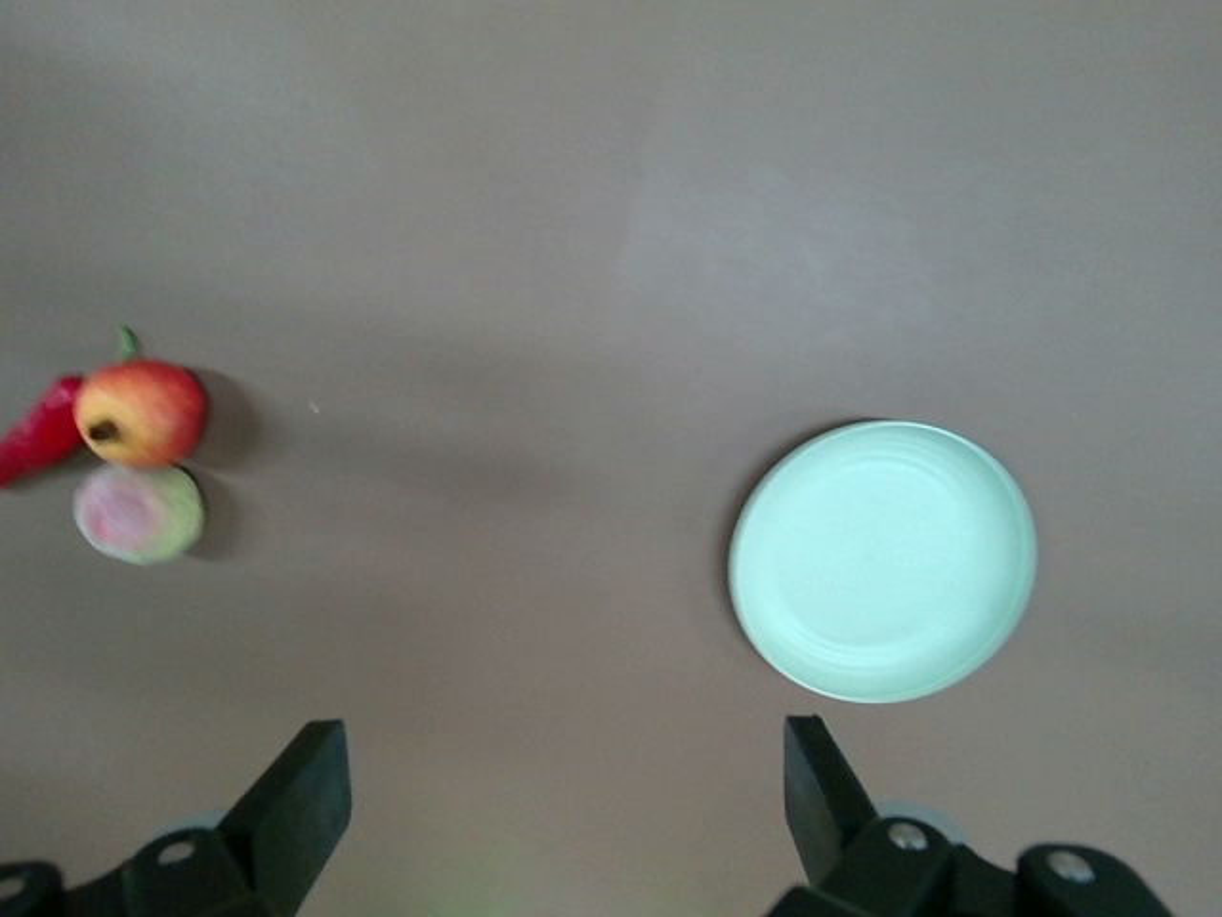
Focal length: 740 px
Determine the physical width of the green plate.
23.1 cm.
